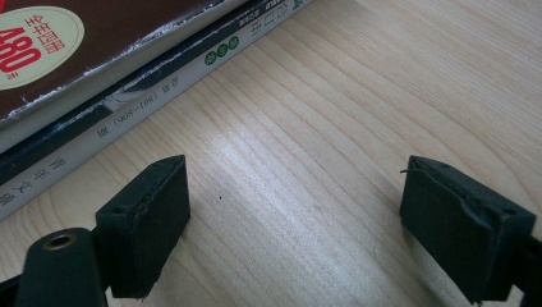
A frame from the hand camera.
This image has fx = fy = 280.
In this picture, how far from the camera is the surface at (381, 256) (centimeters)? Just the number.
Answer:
9.5
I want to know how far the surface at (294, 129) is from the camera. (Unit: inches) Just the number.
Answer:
4.7
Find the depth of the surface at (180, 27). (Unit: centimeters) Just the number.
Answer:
10.9
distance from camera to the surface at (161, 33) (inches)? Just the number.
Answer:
4.2
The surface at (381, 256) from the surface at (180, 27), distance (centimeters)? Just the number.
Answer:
11.3
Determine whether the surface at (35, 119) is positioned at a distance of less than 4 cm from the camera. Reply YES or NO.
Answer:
NO.
